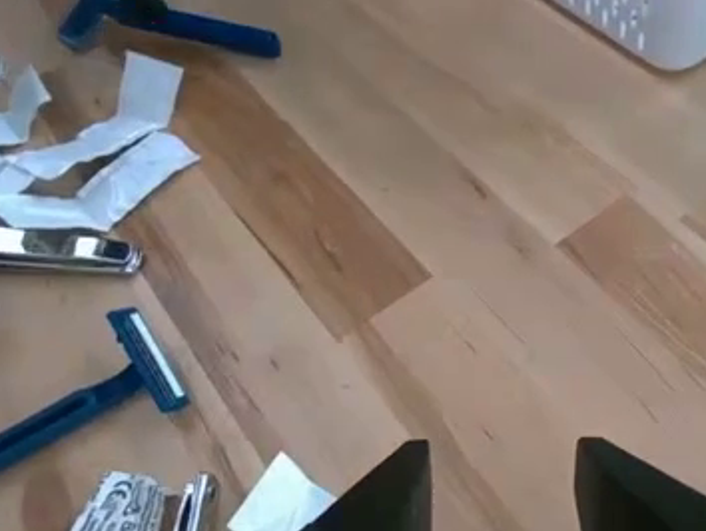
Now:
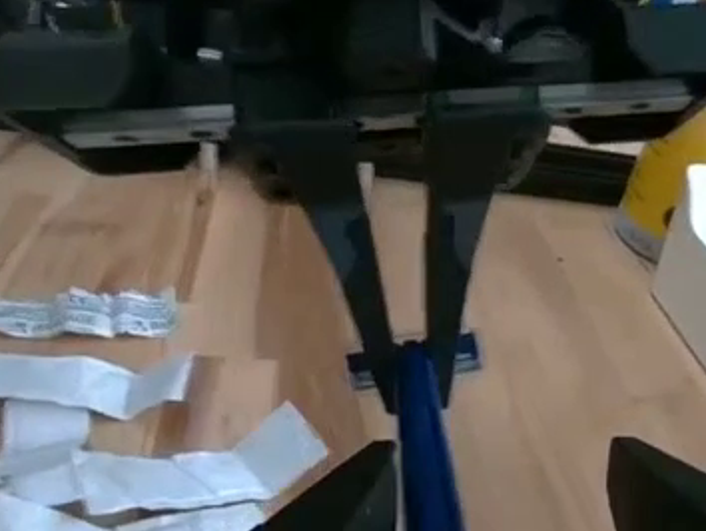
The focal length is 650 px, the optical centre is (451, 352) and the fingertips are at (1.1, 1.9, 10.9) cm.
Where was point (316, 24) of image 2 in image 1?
out of view
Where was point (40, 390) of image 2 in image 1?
out of view
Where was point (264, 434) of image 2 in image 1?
[129, 89]
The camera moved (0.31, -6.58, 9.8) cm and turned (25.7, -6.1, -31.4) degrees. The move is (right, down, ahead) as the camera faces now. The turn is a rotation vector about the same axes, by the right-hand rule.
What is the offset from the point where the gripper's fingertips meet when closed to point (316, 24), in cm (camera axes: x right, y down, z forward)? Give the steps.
Match in image 1: out of view, so can't triangulate
Estimated depth ~ 15.7 cm
Right of the camera = (x - centre x) * depth / focal length = (316 - 451) * 15.7 / 650 = -3.3 cm
Down from the camera = (y - centre y) * depth / focal length = (24 - 352) * 15.7 / 650 = -7.9 cm
From the fingertips = (right, down, depth) - fingertips = (-3.3, -7.9, 15.7) - (1.1, 1.9, 10.9) = (-4.4, -9.8, 4.8) cm
If I closed now, would that point be between the fingertips? no
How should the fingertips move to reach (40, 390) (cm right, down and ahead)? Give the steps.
Match in image 1: out of view, so can't triangulate
Estimated depth ~ 24.4 cm
Right of the camera ~ -15.6 cm
Down from the camera ~ 1.4 cm
From the fingertips = (right, down, depth) - fingertips = (-15.6, 1.4, 24.4) - (1.1, 1.9, 10.9) = (-16.7, -0.5, 13.5) cm
If I closed now, would that point be between the fingertips? no
